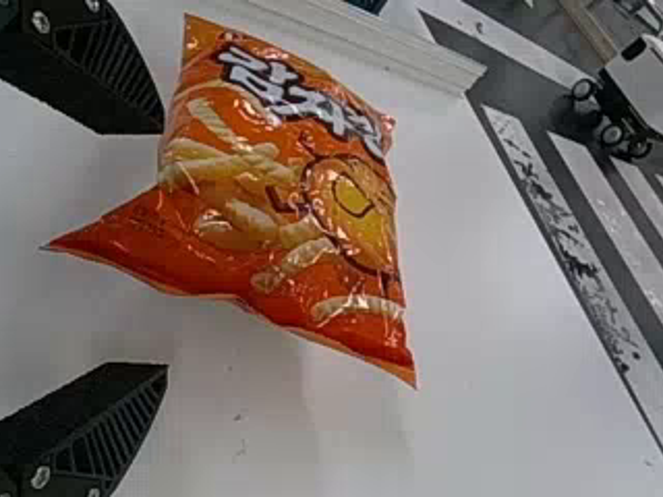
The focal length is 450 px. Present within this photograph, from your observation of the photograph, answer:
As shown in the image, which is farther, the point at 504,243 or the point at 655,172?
the point at 655,172

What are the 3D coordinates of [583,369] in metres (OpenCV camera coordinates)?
(0.224, 0.108, 0.399)

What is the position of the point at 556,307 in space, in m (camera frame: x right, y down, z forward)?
(0.213, 0.056, 0.426)

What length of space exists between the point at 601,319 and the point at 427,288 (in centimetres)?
216.1

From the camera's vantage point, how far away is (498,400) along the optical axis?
0.32 meters

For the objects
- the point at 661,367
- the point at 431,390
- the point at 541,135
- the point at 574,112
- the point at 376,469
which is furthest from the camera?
the point at 574,112

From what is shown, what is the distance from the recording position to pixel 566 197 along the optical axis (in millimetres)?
2668

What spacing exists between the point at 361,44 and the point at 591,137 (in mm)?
3854

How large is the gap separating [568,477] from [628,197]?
370.5cm

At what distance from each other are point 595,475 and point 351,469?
0.716ft

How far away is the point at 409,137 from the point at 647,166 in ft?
15.49

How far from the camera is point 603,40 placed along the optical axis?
5.96 m

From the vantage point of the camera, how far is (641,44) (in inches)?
138.79

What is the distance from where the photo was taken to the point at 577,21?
611.2cm

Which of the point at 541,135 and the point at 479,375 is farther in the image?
the point at 541,135

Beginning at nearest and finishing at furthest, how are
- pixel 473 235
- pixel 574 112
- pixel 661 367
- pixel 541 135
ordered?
1. pixel 473 235
2. pixel 661 367
3. pixel 541 135
4. pixel 574 112

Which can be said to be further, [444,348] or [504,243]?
[504,243]

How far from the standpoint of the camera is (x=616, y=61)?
144.12 inches

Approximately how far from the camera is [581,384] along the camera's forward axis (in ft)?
1.26

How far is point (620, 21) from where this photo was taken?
7474 mm

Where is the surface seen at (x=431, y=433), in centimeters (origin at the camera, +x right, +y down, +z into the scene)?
(6.1, 11.3, 27.5)

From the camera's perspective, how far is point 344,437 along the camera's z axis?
247 millimetres

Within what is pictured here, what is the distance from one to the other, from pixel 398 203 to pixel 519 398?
177 mm
